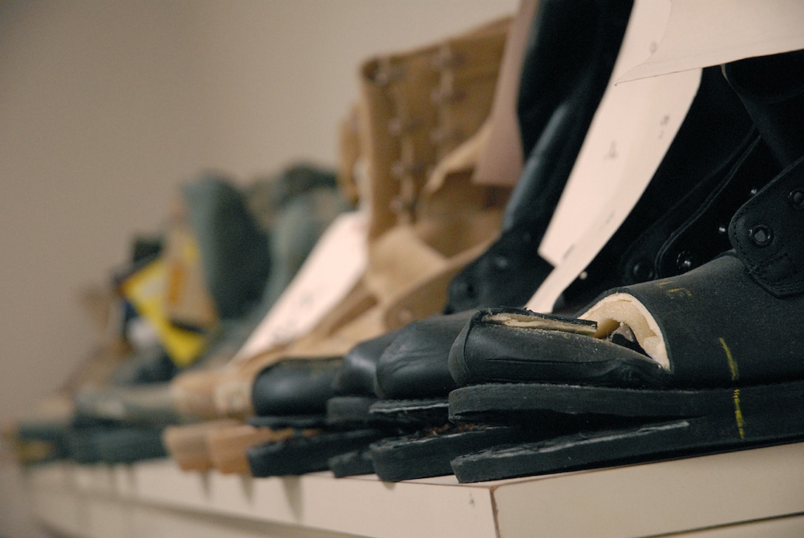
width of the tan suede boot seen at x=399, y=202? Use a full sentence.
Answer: In reality, the tan suede boot seen at x=399, y=202 is 10.1 cm wide.
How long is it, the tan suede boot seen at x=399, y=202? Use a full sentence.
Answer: From one end to the other, the tan suede boot seen at x=399, y=202 is roughly 30.0 cm.
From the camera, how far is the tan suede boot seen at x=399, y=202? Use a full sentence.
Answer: From where the picture was taken, the tan suede boot seen at x=399, y=202 is about 93.8 cm away.
